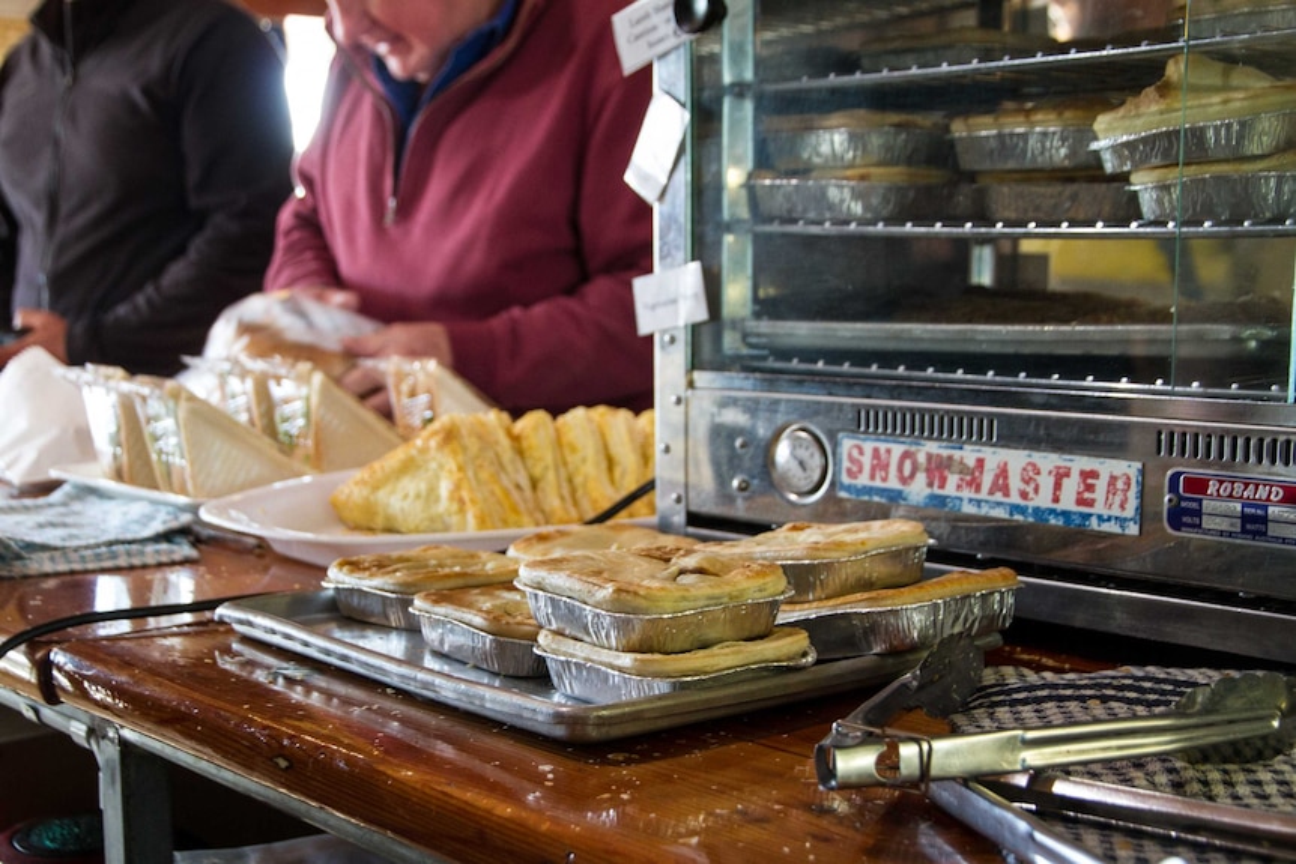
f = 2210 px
At full length, the golden pie crust at pixel (653, 580) measures close to 12.1cm.
Between the white ceramic plate at pixel (319, 523) and the golden pie crust at pixel (653, 580), the object deeper in the scene is the white ceramic plate.
The camera sees the foil pie tin at pixel (641, 684) at a depth of 97.7cm.
